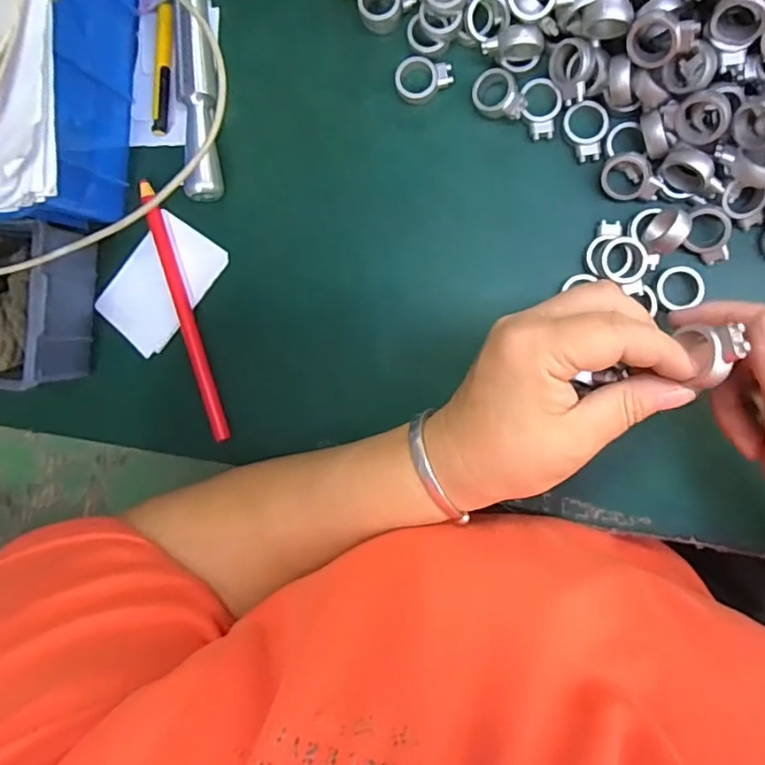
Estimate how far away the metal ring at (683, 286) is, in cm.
30.6
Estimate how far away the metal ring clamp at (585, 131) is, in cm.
31.6
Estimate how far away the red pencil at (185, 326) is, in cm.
34.2
